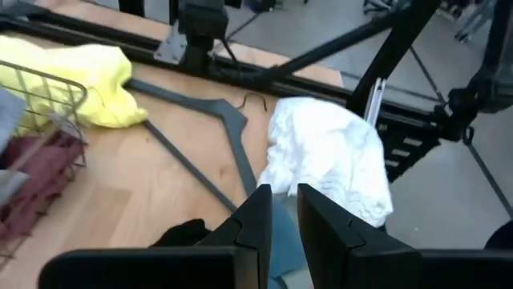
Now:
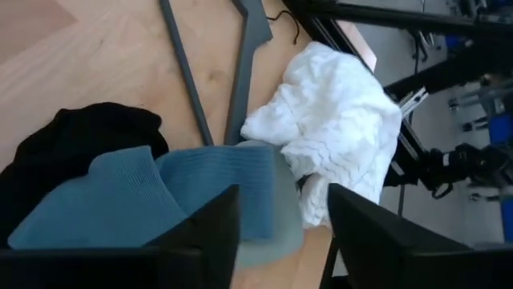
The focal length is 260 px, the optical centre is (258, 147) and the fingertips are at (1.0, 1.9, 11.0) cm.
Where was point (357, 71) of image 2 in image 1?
[311, 107]
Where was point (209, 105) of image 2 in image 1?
[230, 192]
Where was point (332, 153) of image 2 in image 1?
[318, 178]
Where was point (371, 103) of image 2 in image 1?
[328, 128]
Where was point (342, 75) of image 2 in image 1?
[298, 121]
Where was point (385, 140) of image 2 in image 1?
[359, 142]
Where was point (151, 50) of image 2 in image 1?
[177, 181]
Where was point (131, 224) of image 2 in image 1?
out of view
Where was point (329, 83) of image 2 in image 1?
[294, 131]
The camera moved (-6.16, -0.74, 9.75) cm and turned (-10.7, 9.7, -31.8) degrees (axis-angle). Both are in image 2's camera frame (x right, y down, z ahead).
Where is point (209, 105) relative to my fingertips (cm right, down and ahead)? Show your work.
In image 1: (230, 192)
Lens distortion: small
Corrected for the turn = (230, 192) rotated by (10.7, -9.7, 31.8) degrees = (180, 112)
Shift in x = 180 − 209 = -29 px
Pixels from centre = 180 − 258 = -78 px
Depth = (focal length × move right − pixels from centre × move ahead) / shift = (260 × (-6.16) − (-78) × 9.75) / (-29) = (-1601.6 − (-760.5)) / (-29) = -841.1 / (-29) = 29.0 cm
Right of the camera = (x − centre x) × depth / focal length = (209 − 258) × 29.0 / 260 = -5.5 cm
Down from the camera = (y − centre y) × depth / focal length = (105 − 147) × 29.0 / 260 = -4.7 cm
From the fingertips = (right, down, depth) − fingertips = (-5.5, -4.7, 29.0) − (1.0, 1.9, 11.0) = (-6.5, -6.6, 18.0) cm
Between the fingers? no
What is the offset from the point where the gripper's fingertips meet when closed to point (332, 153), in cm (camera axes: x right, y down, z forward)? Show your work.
In image 1: (318, 178)
Lens distortion: small
Corrected for the turn = (318, 178) rotated by (10.7, -9.7, 31.8) degrees = (263, 146)
Shift in x = 263 − 332 = -69 px
Pixels from centre = 263 − 258 = 5 px
Depth = (focal length × move right − pixels from centre × move ahead) / shift = (260 × (-6.16) − 5 × 9.75) / (-69) = (-1601.6 − 48.75) / (-69) = -1650.35 / (-69) = 23.9 cm
Right of the camera = (x − centre x) × depth / focal length = (332 − 258) × 23.9 / 260 = 6.8 cm
Down from the camera = (y − centre y) × depth / focal length = (153 − 147) × 23.9 / 260 = 0.6 cm
From the fingertips = (right, down, depth) − fingertips = (6.8, 0.6, 23.9) − (1.0, 1.9, 11.0) = (5.8, -1.3, 12.9) cm
Between the fingers? no
